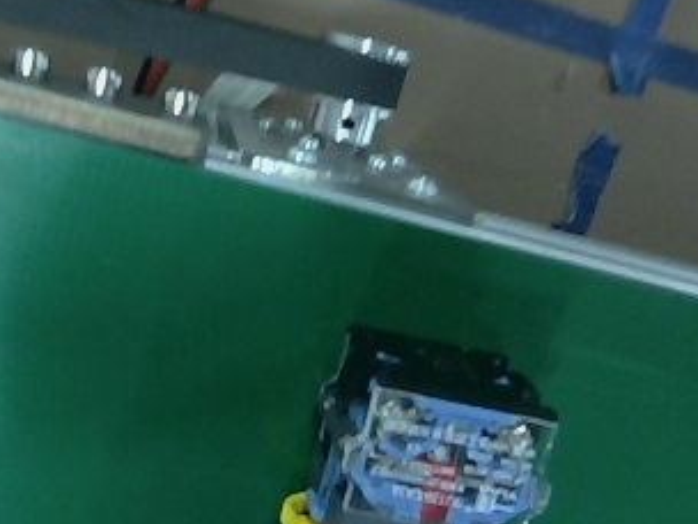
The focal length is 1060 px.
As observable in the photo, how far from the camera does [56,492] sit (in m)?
0.206

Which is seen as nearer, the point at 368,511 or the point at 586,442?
the point at 368,511

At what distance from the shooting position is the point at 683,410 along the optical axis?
223mm

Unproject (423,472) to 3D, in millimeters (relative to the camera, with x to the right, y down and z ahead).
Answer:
(13, 38, 200)

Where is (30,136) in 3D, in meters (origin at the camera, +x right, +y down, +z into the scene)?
(-0.057, -0.022, 0.185)

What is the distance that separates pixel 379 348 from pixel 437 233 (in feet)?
0.079

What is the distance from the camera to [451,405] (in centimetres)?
19.7

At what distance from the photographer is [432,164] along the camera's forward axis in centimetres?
27.4

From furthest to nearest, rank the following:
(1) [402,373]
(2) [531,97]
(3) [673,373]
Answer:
(2) [531,97] > (3) [673,373] > (1) [402,373]

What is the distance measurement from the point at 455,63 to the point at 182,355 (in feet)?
0.362

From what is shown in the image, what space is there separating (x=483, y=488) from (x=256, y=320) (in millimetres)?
52

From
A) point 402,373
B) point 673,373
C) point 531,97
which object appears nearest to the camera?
point 402,373

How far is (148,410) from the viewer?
0.671 feet

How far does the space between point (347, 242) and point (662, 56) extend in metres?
0.119

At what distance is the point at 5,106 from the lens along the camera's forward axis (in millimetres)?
182

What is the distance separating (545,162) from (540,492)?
10.1 cm

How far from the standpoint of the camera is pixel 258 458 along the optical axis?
0.211 meters

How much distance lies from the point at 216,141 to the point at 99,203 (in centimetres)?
2.6

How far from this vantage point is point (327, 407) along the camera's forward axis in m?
0.206

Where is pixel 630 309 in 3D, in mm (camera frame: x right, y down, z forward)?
(54, 9, 214)

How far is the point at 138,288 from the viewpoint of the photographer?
197 millimetres

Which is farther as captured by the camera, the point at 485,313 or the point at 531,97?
the point at 531,97
